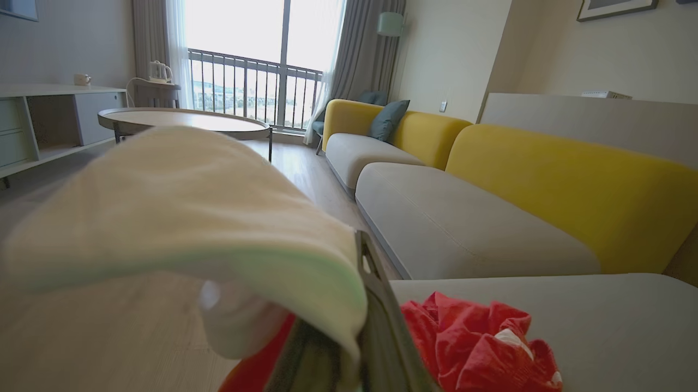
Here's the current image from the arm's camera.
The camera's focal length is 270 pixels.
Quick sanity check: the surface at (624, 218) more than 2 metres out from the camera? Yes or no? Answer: no
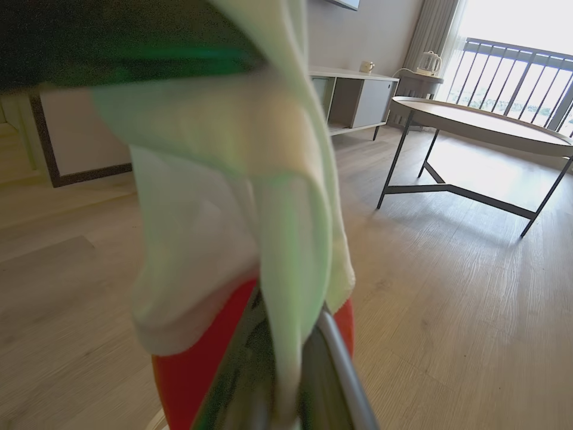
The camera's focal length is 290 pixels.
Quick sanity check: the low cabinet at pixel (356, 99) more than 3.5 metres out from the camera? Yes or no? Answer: no
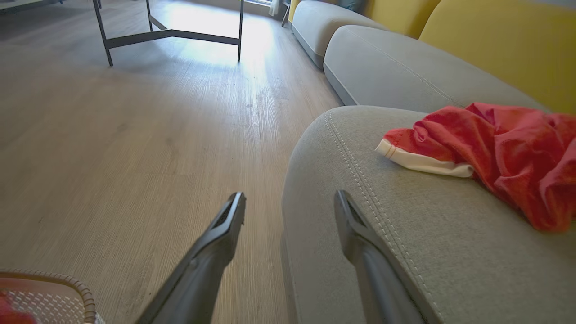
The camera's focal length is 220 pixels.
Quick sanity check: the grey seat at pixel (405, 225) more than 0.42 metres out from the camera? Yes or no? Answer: no
